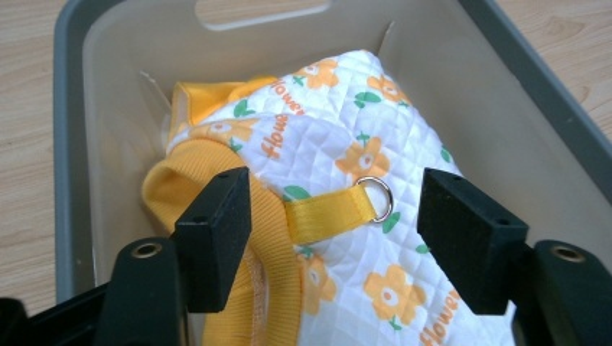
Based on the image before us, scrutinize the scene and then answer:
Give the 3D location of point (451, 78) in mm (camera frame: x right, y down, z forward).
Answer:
(86, -56, 185)

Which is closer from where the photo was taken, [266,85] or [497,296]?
[497,296]

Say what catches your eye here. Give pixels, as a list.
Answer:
- metal ring (376,196)

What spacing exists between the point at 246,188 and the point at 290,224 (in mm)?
44

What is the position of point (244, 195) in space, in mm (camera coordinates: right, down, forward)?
(-19, 7, 96)

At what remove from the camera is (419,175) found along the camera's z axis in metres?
0.171

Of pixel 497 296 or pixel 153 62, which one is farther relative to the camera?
pixel 153 62

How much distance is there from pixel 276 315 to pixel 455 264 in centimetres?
7.9

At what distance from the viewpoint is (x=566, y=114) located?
0.128 metres

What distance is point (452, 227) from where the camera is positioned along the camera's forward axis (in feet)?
0.273

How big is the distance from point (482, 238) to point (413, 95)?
171 millimetres

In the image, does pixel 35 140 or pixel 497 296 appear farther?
pixel 35 140

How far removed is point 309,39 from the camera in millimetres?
206

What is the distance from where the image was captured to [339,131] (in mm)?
162

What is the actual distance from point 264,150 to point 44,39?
0.211 m

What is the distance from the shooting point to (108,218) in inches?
4.62

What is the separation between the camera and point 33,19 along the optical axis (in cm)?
23.3

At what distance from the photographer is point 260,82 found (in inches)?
7.76
